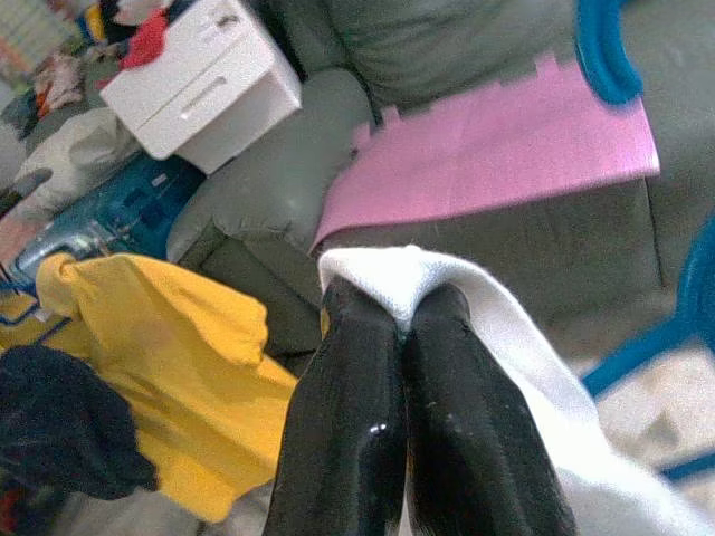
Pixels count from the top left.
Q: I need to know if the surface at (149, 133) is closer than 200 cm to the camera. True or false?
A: True
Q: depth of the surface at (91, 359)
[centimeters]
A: Somewhere near 72.6 cm.
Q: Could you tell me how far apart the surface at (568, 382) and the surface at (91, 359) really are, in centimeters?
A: That's roughly 78.5 cm.
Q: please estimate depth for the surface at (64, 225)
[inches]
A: That's 45.9 in.
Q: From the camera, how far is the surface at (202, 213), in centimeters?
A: Maybe 99.7 cm.
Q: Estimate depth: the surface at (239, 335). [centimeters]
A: Depth: 72.5 cm.
